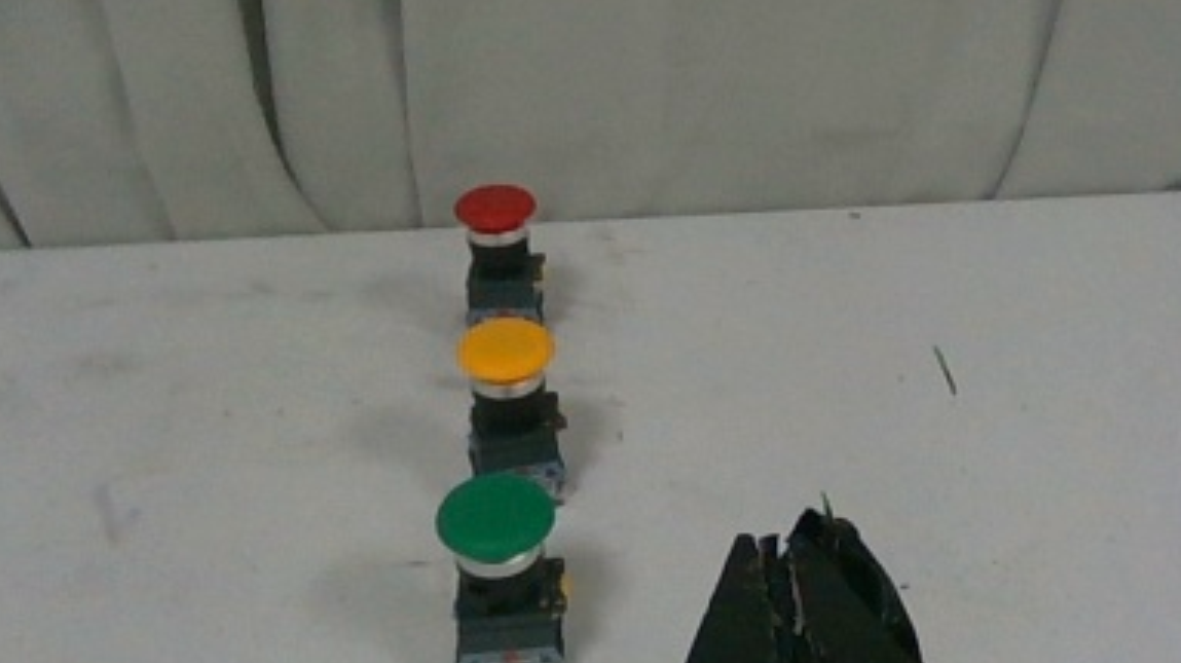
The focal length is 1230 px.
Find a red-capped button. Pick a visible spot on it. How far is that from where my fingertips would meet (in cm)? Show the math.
Where the fingertips would meet: pixel (722, 558), depth ≈ 10.0 cm
Red-capped button: pixel (488, 208), depth ≈ 57.3 cm
Ahead = object depth − fingertip depth = 57.3 − 10.0 = 47.3 cm
Right of the fingertips ≈ -7.2 cm
Down from the fingertips ≈ -5.7 cm
Distance = √(ahead² + right² + down²) = √(47.3² + (-7.2)² + (-5.7)²) = 48.2 cm
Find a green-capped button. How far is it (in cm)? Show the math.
Location: (494, 516)
Opposite edges: (439, 518), (553, 518)
Size in the image = 553 − 439 = 114 px
Real size ≈ 3.6 cm
Depth = focal length × real size ÷ size in the image = 1230 × 3.6 ÷ 114 = 38.8 cm
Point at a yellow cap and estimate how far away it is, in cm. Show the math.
Location: (504, 353)
Opposite edges: (457, 351), (550, 351)
Size in the image = 550 − 457 = 93 px
Real size ≈ 3.6 cm
Depth = focal length × real size ÷ size in the image = 1230 × 3.6 ÷ 93 = 47.6 cm
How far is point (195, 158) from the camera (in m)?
0.66
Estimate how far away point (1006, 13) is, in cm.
63.6
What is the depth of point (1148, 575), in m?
0.46
